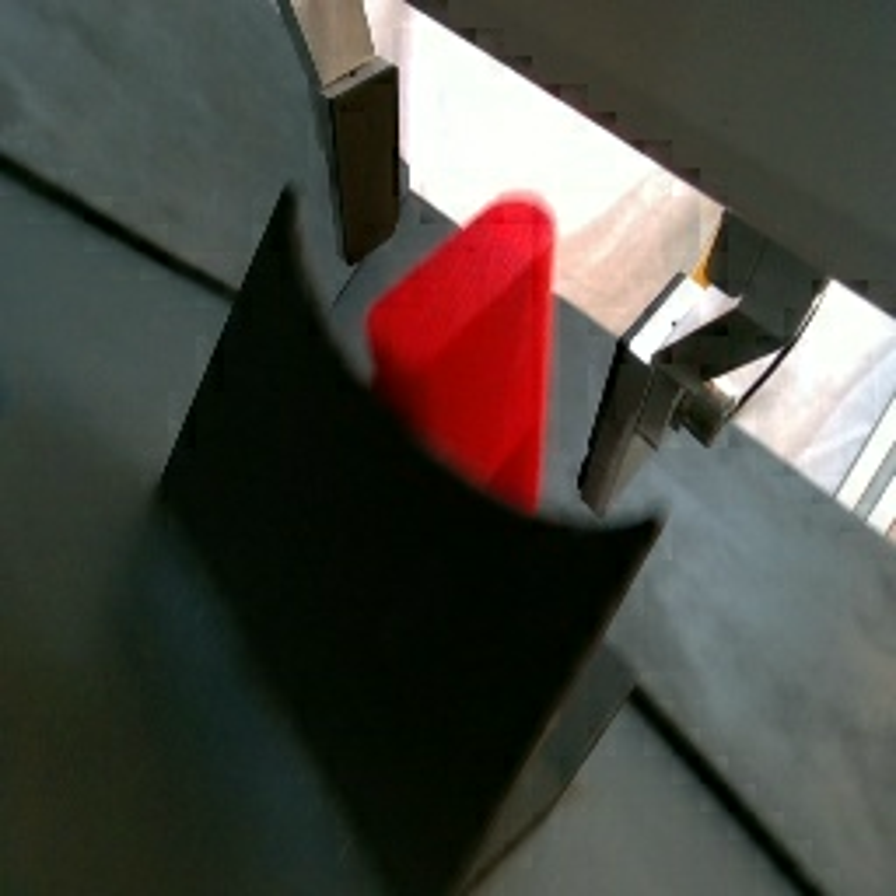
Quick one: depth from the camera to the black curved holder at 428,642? 11.2 centimeters.
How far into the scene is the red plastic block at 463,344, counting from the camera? 12.2 centimeters.
